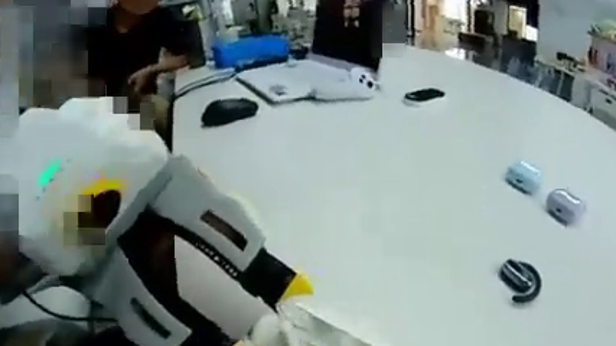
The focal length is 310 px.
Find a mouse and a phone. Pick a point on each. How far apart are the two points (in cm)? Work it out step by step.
Mouse: pixel (227, 110), depth ≈ 49.5 cm
Phone: pixel (429, 94), depth ≈ 53.0 cm
Gap across the image ≈ 39.6 cm
Depth gap = 53.0 - 49.5 = 3.5 cm
Distance = √(gap across the image² + depth gap²) = √(39.6² + 3.5²) = 39.8 cm
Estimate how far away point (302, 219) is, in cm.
28.0
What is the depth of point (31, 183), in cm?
7.5
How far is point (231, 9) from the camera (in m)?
4.686
